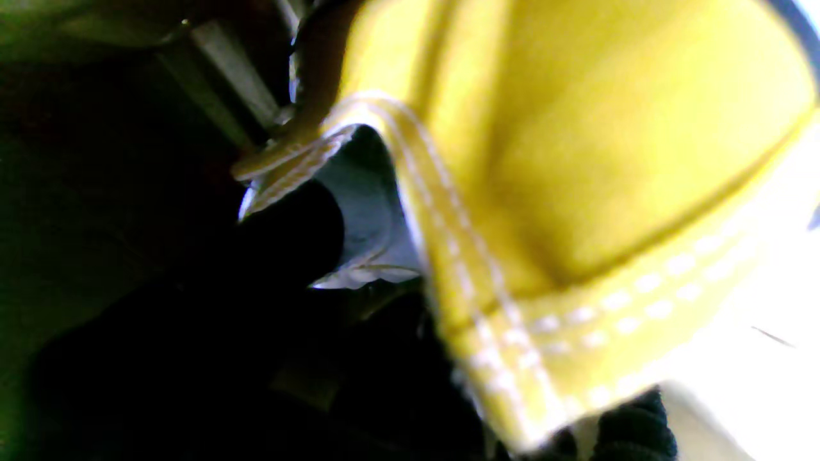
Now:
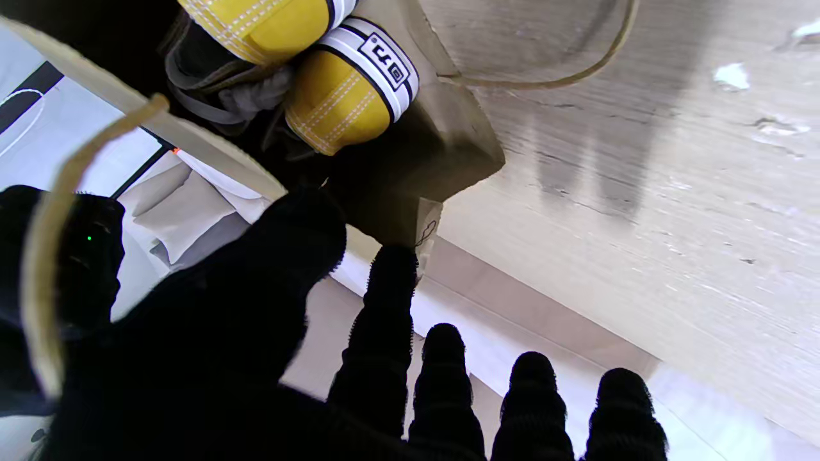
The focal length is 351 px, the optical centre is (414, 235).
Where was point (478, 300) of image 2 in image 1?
out of view
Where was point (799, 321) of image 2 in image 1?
out of view
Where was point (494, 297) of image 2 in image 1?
out of view
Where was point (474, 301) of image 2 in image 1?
out of view
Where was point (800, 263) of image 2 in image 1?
out of view
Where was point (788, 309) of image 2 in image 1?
out of view
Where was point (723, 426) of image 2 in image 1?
out of view
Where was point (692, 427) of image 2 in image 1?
out of view
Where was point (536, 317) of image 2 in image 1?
out of view
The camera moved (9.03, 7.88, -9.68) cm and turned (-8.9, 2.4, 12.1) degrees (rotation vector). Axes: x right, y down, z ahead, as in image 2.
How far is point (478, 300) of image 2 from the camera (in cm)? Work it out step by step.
In image 1: out of view, so can't triangulate
Depth by eye ≈ 49.3 cm
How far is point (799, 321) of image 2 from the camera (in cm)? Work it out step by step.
In image 1: out of view, so can't triangulate
Depth by eye ≈ 18.1 cm
